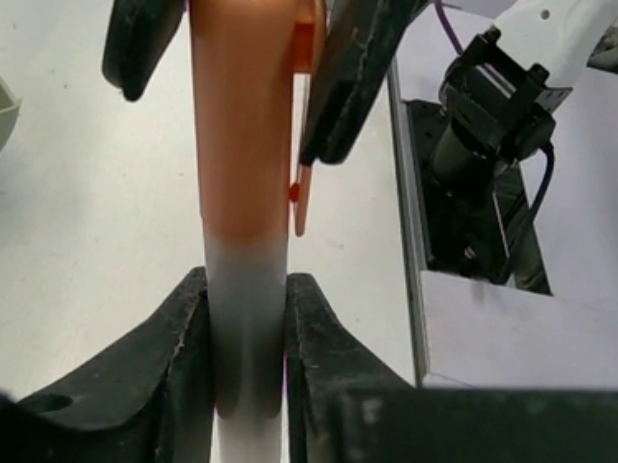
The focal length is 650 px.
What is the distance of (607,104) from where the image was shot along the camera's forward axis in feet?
2.496

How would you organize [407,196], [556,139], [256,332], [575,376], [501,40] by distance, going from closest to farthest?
[256,332]
[501,40]
[575,376]
[407,196]
[556,139]

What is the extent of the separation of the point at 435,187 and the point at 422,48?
215mm

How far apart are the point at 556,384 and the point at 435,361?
9.8 cm

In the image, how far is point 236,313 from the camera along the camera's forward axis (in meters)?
0.123

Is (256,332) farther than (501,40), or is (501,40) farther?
(501,40)

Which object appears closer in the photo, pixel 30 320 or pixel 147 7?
pixel 147 7

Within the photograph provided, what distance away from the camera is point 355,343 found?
0.101 m

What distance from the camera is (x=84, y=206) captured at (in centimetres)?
47.7

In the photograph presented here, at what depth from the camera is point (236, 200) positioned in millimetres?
105

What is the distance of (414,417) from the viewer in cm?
3.8

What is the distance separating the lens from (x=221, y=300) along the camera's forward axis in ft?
0.399

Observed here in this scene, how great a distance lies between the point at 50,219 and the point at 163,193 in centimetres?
8.8

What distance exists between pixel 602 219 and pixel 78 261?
0.481 m

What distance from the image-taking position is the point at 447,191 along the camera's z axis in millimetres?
576

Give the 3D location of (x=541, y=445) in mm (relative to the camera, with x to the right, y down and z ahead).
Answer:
(12, 11, 33)

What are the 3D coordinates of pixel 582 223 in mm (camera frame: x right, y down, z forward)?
(258, -8, 622)

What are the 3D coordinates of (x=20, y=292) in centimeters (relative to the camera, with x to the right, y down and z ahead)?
(-19.2, 4.1, 42.2)

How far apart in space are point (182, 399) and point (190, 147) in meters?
0.458

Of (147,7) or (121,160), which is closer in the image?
(147,7)

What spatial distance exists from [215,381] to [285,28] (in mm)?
81

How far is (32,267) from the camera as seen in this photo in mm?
435

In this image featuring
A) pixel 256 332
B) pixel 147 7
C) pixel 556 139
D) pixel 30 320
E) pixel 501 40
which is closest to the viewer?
pixel 147 7
